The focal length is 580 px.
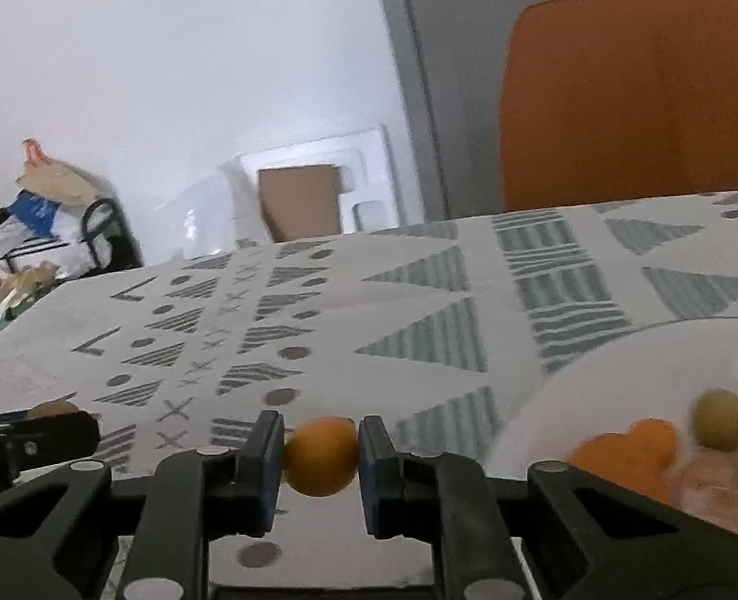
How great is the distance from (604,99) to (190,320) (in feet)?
1.708

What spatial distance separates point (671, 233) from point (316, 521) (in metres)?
0.315

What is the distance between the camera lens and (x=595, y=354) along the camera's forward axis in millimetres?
237

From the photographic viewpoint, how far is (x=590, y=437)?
0.709 feet

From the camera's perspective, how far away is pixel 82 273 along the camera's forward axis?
1720mm

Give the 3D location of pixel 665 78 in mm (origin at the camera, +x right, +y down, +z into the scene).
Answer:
(375, -271, 621)

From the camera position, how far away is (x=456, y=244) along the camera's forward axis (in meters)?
0.431

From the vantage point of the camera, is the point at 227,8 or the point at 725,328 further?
the point at 227,8

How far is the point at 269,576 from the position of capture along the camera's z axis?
21.5 cm

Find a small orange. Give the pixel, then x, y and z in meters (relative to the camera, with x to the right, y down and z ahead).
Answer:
(322,455), at (-0.010, 0.032, 0.118)

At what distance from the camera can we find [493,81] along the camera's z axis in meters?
1.506

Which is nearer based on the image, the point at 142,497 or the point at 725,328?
the point at 142,497

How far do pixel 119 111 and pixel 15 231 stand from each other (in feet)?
1.857

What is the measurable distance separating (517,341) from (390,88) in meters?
1.387

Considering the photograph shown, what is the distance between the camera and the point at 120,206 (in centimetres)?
182.7

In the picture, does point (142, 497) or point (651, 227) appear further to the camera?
point (651, 227)

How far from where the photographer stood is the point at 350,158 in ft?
5.411

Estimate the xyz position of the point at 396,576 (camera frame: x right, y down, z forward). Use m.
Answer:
(0.012, 0.105, 0.204)
